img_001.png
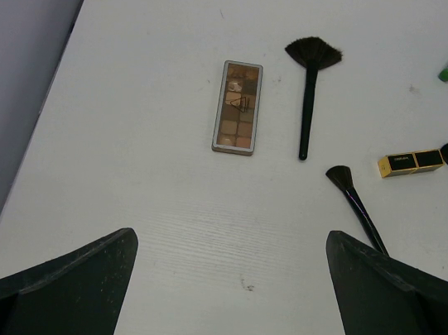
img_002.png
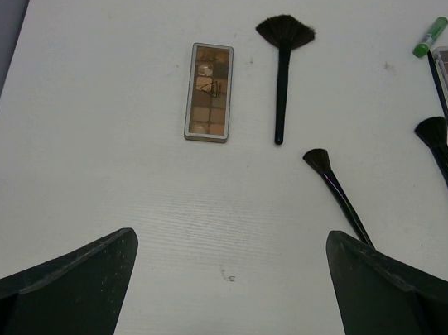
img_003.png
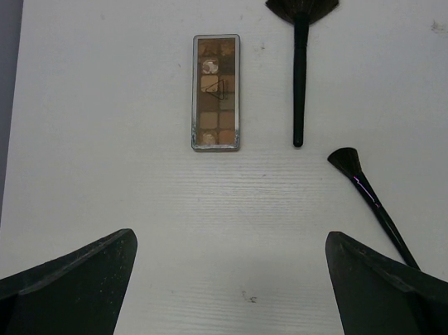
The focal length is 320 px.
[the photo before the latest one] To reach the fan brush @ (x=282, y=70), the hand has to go right.
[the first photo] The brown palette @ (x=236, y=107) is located 294 millimetres from the end effector's fingertips.
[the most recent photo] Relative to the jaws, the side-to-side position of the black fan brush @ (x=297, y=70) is 63 millimetres right.
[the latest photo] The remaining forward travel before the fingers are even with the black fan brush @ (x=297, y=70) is 244 millimetres.
